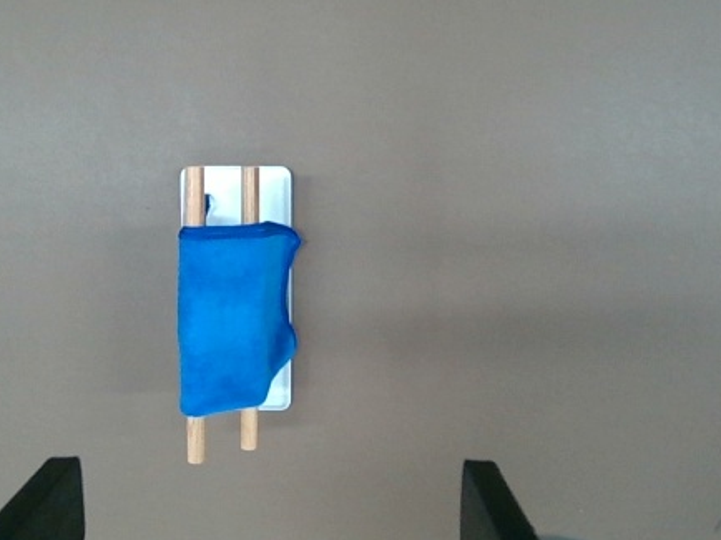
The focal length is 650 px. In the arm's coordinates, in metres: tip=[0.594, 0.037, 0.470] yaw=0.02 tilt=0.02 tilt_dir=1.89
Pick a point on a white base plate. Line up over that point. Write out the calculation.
White base plate: at (220, 178)
Where the gripper would land: (306, 288)
Error right in the picture ~ -0.076 m
Error up in the picture ~ 0.107 m
Picture right, in the arm's axes = (cos(yaw), sin(yaw)) = (cos(0.02), sin(0.02)) = (1.000, 0.020)
Picture up, in the arm's axes = (-sin(yaw), cos(yaw)) = (-0.020, 1.000)
Move = error right * picture right + error up * picture up = -0.076 * (1.000, 0.020) + 0.107 * (-0.020, 1.000) = (-0.078, 0.105) m
Goal = tip + move = (0.594, 0.037) + (-0.078, 0.105) = (0.516, 0.142) m
Distance to move = sqrt((-0.078)**2 + 0.105**2) = 0.131 m
Lined up before moving (within 0.02 m)? 0.131 >= 0.02, so no
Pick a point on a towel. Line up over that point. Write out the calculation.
Towel: at (235, 331)
Where the gripper would land: (306, 288)
Error right in the picture ~ -0.056 m
Error up in the picture ~ -0.020 m
Picture right, in the arm's axes = (cos(yaw), sin(yaw)) = (cos(0.02), sin(0.02)) = (1.000, 0.020)
Picture up, in the arm's axes = (-sin(yaw), cos(yaw)) = (-0.020, 1.000)
Move = error right * picture right + error up * picture up = -0.056 * (1.000, 0.020) + (-0.020) * (-0.020, 1.000) = (-0.056, -0.021) m
Goal = tip + move = (0.594, 0.037) + (-0.056, -0.021) = (0.538, 0.016) m
Distance to move = sqrt((-0.056)**2 + (-0.021)**2) = 0.060 m
Lined up before moving (within 0.02 m)? 0.060 >= 0.02, so no
